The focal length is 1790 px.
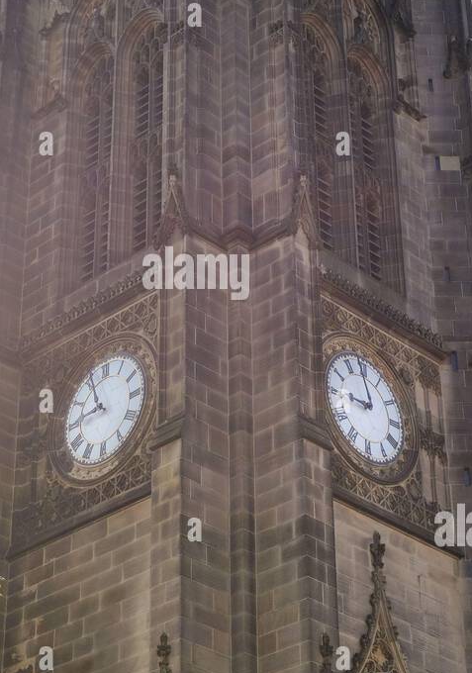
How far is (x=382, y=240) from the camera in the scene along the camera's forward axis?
43.0m

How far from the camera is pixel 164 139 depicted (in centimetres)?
3866

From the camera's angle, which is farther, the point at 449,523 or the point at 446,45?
the point at 446,45

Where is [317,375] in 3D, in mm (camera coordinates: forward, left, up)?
(35710, -1619, -780)

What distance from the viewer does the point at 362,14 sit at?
46.2 metres

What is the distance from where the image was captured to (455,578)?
38.4 meters

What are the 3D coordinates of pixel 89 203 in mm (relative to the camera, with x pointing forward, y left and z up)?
(43434, 3569, 3244)

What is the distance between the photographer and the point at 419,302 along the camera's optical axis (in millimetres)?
42194

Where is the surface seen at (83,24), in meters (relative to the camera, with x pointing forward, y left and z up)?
(46.50, 3.98, 8.16)

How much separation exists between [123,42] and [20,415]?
10.2 m

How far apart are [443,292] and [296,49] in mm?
6996

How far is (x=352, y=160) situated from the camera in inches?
1696

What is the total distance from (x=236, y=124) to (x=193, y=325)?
5.60 meters

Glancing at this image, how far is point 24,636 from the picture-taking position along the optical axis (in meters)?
37.0

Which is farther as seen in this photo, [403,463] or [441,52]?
[441,52]

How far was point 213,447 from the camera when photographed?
34.7m

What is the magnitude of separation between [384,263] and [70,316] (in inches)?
304

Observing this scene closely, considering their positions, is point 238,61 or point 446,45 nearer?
point 238,61

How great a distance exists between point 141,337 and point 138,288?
126 centimetres

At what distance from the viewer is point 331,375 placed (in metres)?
37.7

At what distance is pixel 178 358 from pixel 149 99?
1026 cm
